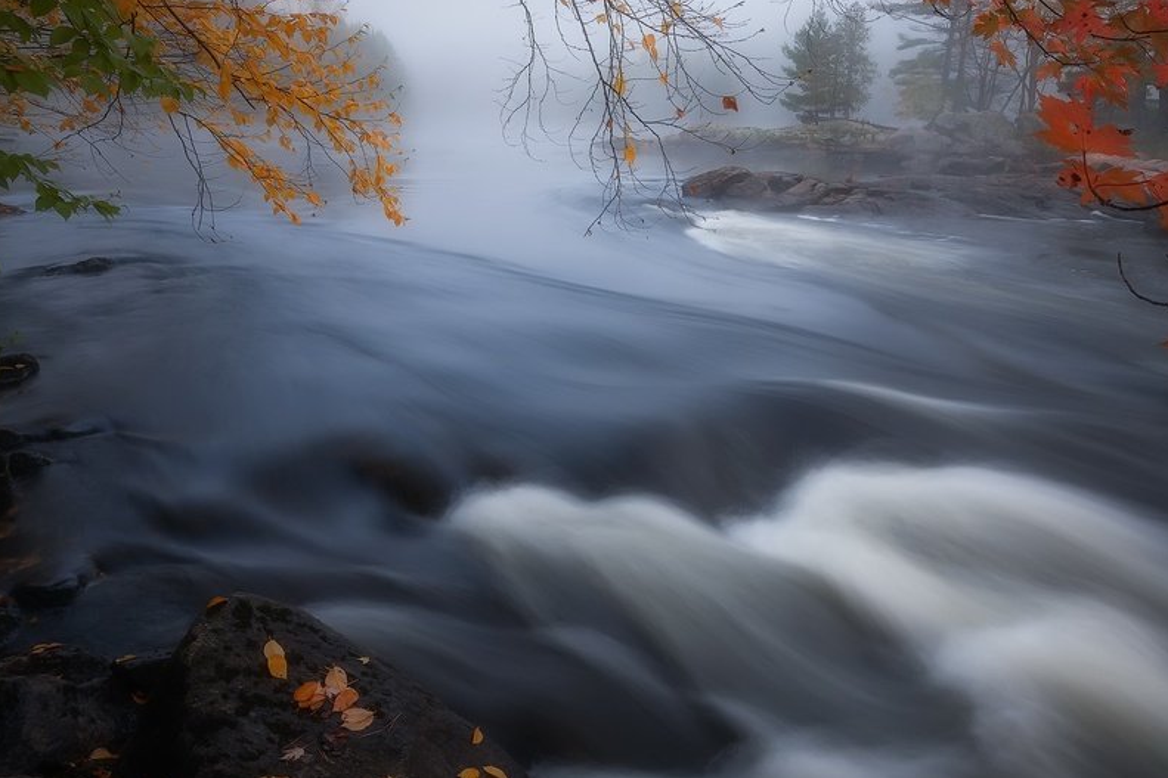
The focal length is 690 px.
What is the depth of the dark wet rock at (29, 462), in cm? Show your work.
Endpoints: (8, 464), (49, 464)
Real size ≈ 25.3 cm
Apparent size = 49 - 8 = 41 px
Depth = focal length · real size / apparent size = 690 · 25.3 / 41 = 425.8 cm
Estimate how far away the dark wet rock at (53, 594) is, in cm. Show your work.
Endpoints: (10, 594), (87, 584)
Real size ≈ 36.5 cm
Apparent size = √((87 - 10)² + (594 - 584)²) = 78 px
Depth = focal length · real size / apparent size = 690 · 36.5 / 78 = 322.9 cm
